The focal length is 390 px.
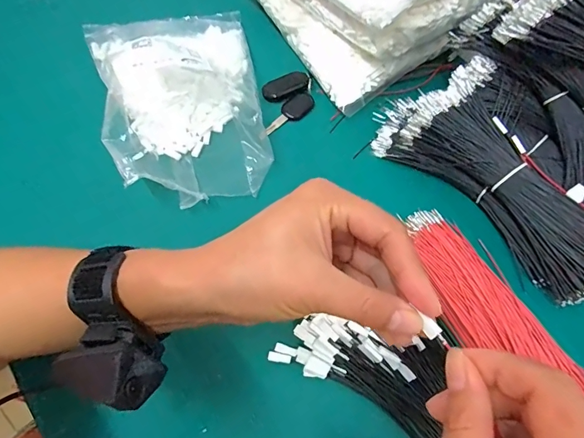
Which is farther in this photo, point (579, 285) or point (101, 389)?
point (579, 285)

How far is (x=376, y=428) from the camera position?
0.316 metres

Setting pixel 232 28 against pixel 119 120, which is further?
pixel 232 28

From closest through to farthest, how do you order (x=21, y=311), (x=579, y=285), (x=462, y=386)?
(x=462, y=386)
(x=21, y=311)
(x=579, y=285)

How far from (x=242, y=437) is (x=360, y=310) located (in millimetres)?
204

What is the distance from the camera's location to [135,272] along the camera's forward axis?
220 mm

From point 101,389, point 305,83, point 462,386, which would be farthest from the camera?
point 305,83

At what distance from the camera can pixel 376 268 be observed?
22.4 cm

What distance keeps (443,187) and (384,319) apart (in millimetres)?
284

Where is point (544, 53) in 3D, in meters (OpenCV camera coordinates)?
(0.232, -0.153, 0.359)

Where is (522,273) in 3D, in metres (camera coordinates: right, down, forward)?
(0.227, 0.053, 0.383)

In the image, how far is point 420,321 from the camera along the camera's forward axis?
0.186m

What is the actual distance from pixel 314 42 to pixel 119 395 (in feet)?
1.356

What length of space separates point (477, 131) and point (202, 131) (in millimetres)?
282

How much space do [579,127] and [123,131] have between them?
0.417m

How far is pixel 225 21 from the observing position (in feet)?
1.620

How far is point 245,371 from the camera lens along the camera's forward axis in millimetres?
334

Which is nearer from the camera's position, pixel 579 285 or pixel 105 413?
pixel 105 413

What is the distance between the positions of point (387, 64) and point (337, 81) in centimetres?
5.9

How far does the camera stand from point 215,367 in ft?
1.081

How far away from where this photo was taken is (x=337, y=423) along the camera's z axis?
12.70 inches

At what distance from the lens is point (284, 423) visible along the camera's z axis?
326 mm

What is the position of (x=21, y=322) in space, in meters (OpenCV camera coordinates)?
(-0.172, 0.066, 0.253)
